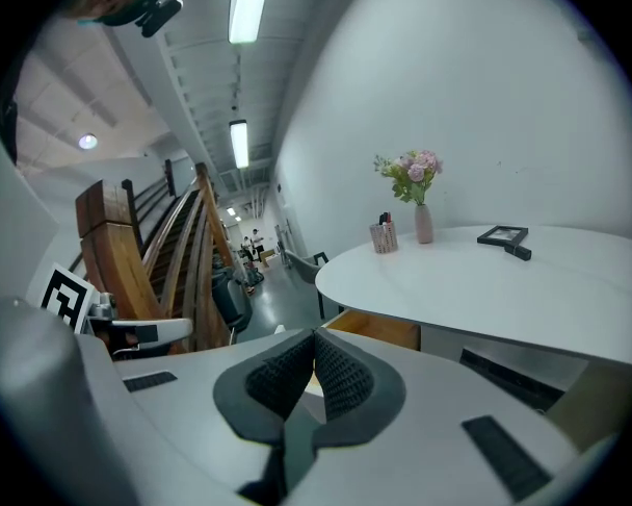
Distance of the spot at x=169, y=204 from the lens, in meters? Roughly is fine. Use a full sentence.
The camera sees the spot at x=169, y=204 at a depth of 3.03 meters.
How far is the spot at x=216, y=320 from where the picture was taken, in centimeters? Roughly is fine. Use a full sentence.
The distance from the camera to the spot at x=216, y=320 is 132 centimeters.
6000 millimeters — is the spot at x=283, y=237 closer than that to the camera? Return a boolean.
True
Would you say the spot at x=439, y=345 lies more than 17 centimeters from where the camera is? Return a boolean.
True
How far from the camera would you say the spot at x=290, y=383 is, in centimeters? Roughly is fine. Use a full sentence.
The spot at x=290, y=383 has a depth from the camera of 8 centimeters.
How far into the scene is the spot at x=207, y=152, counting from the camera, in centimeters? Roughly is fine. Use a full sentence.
The spot at x=207, y=152 sits 192 centimeters from the camera.
